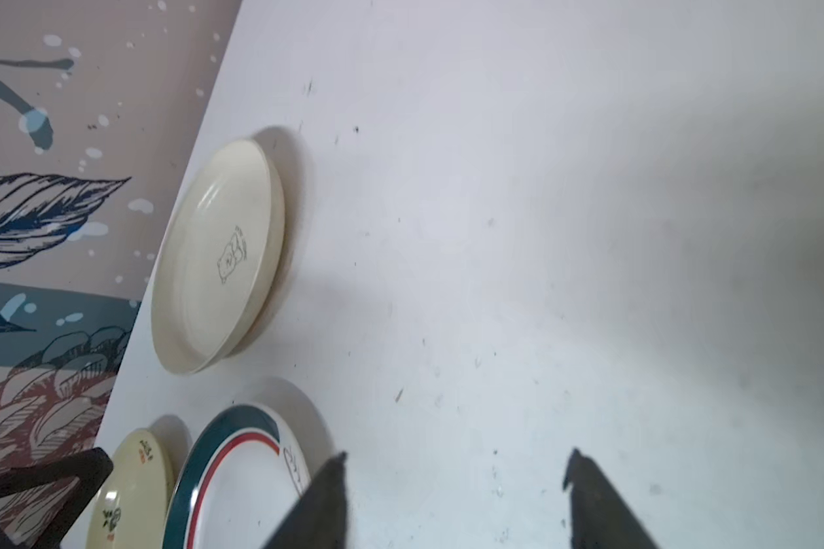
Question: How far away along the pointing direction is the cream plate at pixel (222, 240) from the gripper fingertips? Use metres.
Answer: Roughly 0.314 m.

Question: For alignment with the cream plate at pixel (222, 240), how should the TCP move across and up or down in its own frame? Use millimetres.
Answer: 222 mm to the left; 114 mm down.

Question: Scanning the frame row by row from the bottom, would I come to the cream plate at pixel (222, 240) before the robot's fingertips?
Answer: No.

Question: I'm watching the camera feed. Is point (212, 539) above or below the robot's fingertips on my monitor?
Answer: Below.

